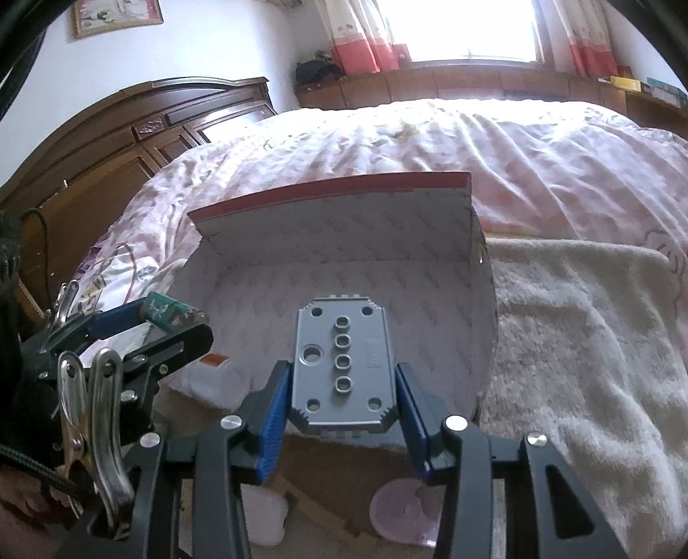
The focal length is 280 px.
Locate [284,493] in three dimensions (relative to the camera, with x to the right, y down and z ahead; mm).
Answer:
(-37, 132, 134)

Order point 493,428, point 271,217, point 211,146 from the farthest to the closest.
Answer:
point 211,146
point 271,217
point 493,428

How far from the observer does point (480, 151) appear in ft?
1.11

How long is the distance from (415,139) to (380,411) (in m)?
0.42

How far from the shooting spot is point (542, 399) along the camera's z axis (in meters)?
0.14

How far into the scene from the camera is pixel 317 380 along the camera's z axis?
0.10m

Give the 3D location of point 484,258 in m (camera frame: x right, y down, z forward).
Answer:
(0.090, -0.014, 0.165)

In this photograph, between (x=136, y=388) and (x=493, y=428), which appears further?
(x=493, y=428)

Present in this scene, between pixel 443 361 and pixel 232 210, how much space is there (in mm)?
225

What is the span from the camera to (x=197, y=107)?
3.756ft

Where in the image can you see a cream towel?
(581, 350)

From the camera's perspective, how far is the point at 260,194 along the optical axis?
8.98 inches

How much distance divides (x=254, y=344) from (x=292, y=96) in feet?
7.82

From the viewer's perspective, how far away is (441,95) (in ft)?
5.71

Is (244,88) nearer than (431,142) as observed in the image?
No

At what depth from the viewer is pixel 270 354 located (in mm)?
220

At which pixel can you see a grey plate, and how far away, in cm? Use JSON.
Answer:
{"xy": [340, 368], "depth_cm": 10.6}

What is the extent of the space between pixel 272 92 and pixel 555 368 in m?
2.27

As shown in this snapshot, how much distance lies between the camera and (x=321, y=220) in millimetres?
236
